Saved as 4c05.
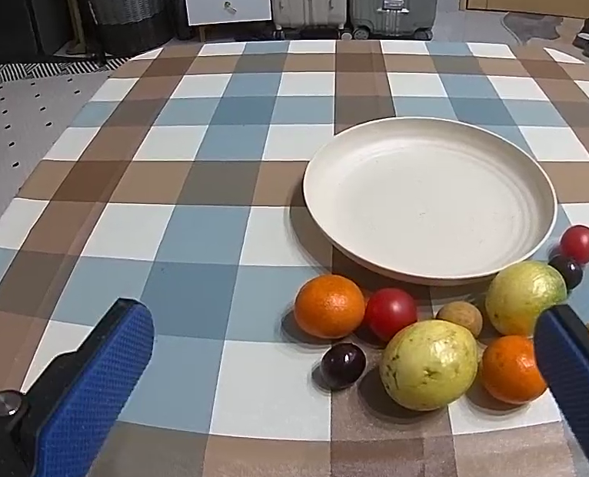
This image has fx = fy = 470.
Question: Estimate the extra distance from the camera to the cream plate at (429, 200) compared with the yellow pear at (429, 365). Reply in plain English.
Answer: 149mm, approximately.

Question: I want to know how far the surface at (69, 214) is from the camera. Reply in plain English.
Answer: 389mm.

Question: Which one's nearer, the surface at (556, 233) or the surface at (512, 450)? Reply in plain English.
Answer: It looks like the surface at (512, 450) is nearer.

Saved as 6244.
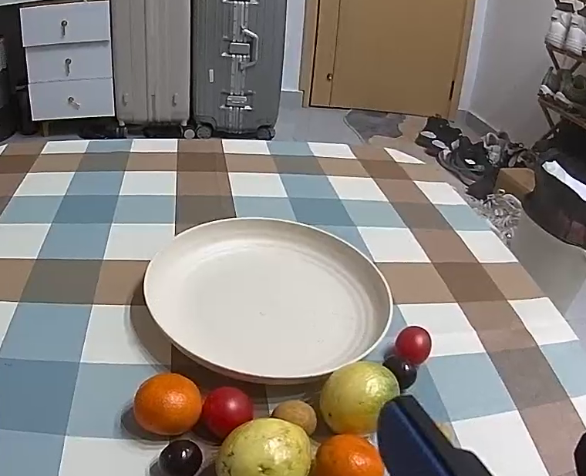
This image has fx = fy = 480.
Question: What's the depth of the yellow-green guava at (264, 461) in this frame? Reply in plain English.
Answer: I'd say 221mm.

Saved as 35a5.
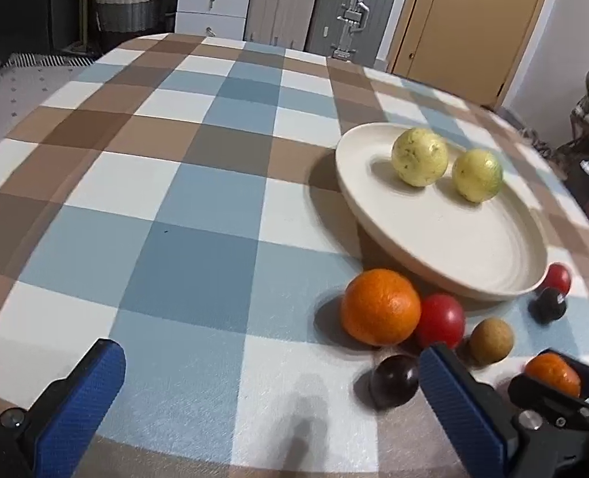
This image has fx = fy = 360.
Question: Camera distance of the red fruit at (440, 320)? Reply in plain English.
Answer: 168mm, roughly.

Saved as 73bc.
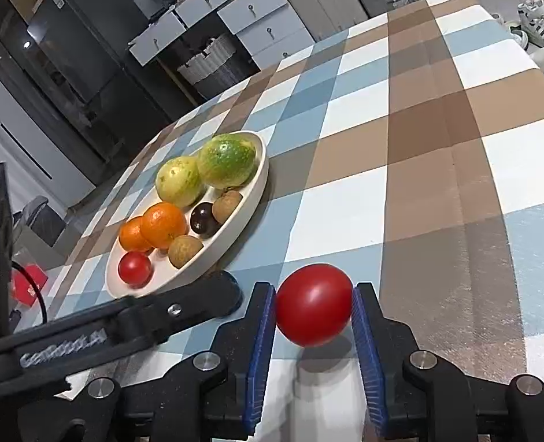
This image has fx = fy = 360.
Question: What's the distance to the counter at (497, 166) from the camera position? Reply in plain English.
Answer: I'd estimate 165mm.

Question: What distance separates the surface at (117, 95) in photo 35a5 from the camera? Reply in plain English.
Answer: 308mm, roughly.

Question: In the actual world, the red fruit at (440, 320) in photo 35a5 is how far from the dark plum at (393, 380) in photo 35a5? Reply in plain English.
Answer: Roughly 43mm in a straight line.

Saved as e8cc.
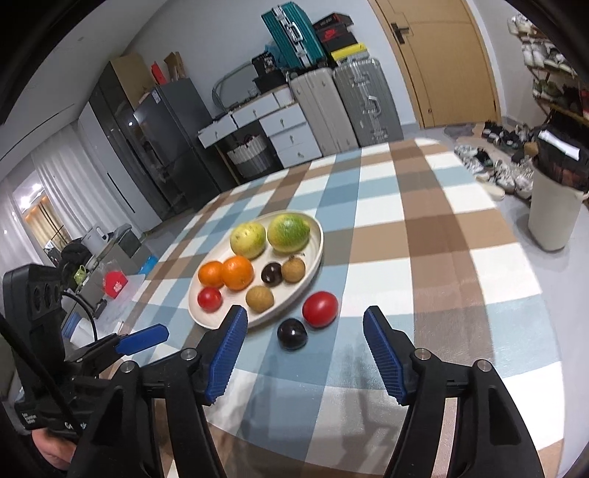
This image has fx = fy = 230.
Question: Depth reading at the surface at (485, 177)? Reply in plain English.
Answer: Around 808mm.

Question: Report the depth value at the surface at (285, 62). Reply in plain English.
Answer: Looks like 1254mm.

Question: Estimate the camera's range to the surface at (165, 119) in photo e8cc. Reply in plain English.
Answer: The camera is 1560mm from the surface at (165, 119) in photo e8cc.

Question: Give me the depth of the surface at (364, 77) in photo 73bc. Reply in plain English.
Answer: Around 336mm.

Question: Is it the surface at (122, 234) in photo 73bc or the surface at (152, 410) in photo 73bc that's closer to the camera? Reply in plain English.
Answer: That's the surface at (152, 410) in photo 73bc.

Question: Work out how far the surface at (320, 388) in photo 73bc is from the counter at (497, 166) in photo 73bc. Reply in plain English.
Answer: Close to 148mm.

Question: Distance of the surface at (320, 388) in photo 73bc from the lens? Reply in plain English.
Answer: The surface at (320, 388) in photo 73bc sits about 149mm away.

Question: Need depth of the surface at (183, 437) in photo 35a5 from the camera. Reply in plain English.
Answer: 126mm, roughly.

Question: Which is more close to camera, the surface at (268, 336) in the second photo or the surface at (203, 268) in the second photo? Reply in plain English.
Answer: The surface at (268, 336) in the second photo is closer.

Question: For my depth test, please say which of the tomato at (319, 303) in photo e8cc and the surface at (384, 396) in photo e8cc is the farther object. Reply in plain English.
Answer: The tomato at (319, 303) in photo e8cc.

